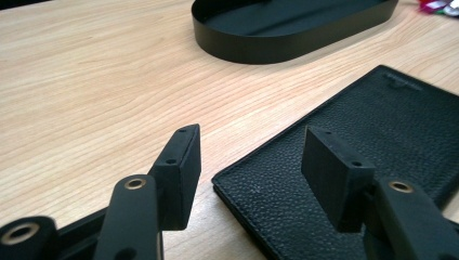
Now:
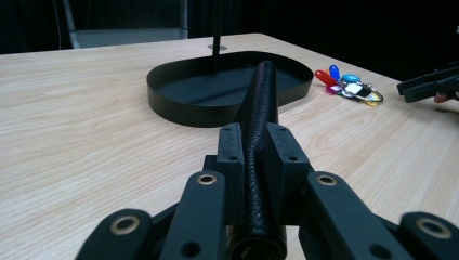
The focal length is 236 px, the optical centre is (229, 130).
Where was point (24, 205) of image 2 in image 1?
[83, 148]
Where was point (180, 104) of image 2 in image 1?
[230, 37]
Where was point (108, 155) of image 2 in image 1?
[157, 98]
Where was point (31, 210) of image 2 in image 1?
[90, 153]
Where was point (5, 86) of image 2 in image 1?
[58, 31]
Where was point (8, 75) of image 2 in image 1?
[59, 20]
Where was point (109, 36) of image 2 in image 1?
out of view
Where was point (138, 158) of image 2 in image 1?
[187, 101]
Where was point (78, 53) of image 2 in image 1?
out of view
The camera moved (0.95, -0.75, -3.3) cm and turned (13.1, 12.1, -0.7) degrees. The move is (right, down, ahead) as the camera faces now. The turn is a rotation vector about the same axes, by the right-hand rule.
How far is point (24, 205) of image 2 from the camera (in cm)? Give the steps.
Same point in image 1: (83, 148)
Lens distortion: small
Without the rotation = (83, 148) rotated by (-13.1, -12.1, 0.7) degrees = (-9, 211)
Disparity in x = -9 − 24 = -33 px
Pixels from centre = -9 − 229 = -238 px
Depth = (focal length × move right − pixels from centre × move ahead) / disparity = (236 × 0.95 − (-238) × (-3.3)) / (-33) = (224.2 − 785.4) / (-33) = -561.2 / (-33) = 17.0 cm
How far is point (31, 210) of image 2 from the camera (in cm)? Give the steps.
Same point in image 1: (90, 153)
Lens distortion: small
Without the rotation = (90, 153) rotated by (-13.1, -12.1, 0.7) degrees = (0, 217)
Disparity in x = 0 − 31 = -31 px
Pixels from centre = 0 − 229 = -229 px
Depth = (focal length × move right − pixels from centre × move ahead) / disparity = (236 × 0.95 − (-229) × (-3.3)) / (-31) = (224.2 − 755.7) / (-31) = -531.5 / (-31) = 17.1 cm
